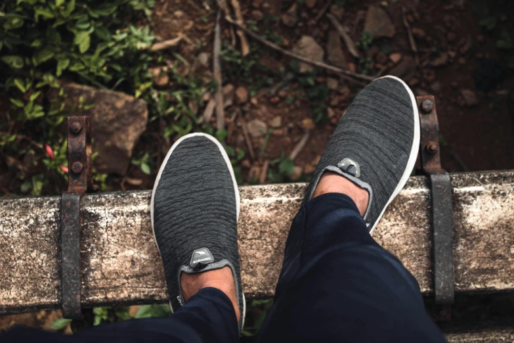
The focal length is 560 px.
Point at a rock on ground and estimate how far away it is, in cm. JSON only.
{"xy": [107, 123], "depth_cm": 92.6}
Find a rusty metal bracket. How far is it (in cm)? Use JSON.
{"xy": [438, 204], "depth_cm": 69.9}
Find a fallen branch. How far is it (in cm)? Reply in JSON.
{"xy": [301, 58], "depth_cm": 97.1}
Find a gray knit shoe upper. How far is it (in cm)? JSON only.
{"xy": [195, 214], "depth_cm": 75.3}
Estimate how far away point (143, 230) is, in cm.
72.2
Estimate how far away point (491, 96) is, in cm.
97.4
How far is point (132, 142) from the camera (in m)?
0.931
